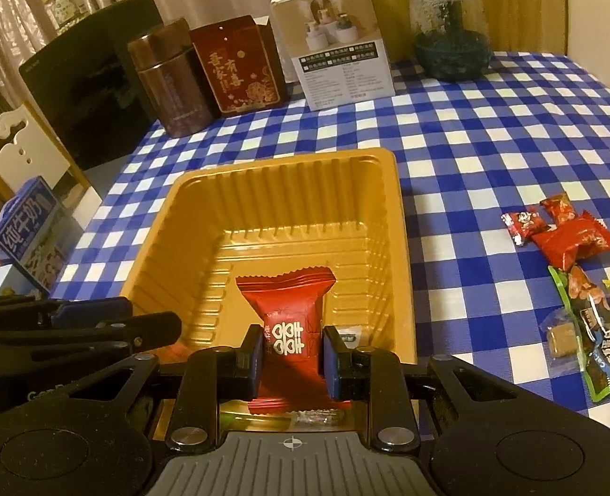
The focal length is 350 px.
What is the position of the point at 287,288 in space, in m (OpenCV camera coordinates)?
(-0.007, 0.017, 0.145)

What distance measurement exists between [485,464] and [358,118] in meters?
0.471

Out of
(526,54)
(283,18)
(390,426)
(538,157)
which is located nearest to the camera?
(390,426)

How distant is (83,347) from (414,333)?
0.532 feet

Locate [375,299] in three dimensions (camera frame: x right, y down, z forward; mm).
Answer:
(53, 39, 261)

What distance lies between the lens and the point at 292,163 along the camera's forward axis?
0.320 meters

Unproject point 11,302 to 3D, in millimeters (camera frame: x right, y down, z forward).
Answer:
(-165, 30, 146)

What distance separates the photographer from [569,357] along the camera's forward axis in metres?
0.192

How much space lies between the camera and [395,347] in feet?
0.598

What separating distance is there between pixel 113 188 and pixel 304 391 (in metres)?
0.520

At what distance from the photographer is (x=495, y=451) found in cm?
4.9

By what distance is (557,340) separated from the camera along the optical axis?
0.193 metres

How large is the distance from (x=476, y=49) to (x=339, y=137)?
0.865 feet

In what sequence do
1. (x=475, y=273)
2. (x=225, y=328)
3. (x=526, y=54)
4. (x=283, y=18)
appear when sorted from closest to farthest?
(x=475, y=273) < (x=225, y=328) < (x=283, y=18) < (x=526, y=54)

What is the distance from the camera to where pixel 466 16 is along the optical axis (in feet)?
1.283

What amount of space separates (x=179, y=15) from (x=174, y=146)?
1090 mm

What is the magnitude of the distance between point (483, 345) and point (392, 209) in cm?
12.1

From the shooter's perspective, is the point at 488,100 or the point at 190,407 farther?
the point at 488,100

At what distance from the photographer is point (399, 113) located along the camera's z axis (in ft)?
1.469

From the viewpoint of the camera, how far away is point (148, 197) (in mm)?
466

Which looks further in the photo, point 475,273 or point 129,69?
point 129,69

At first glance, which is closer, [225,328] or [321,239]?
[225,328]

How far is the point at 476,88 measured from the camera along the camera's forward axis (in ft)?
1.485
